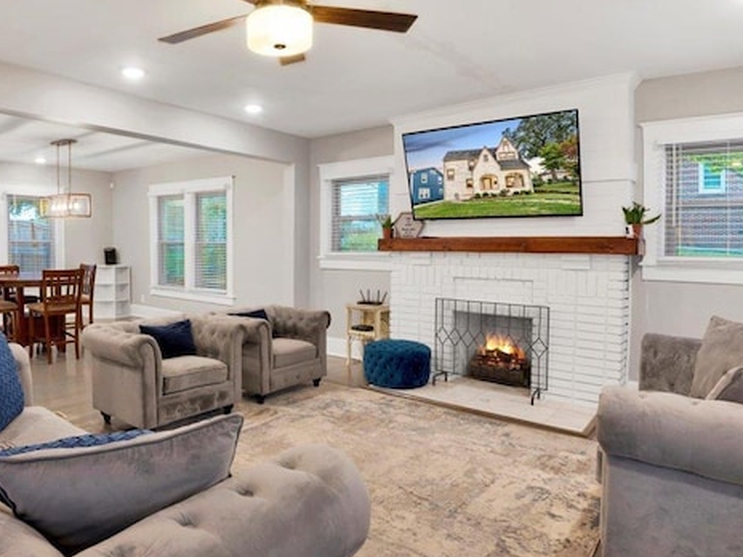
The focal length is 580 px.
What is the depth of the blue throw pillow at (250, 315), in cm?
515.8
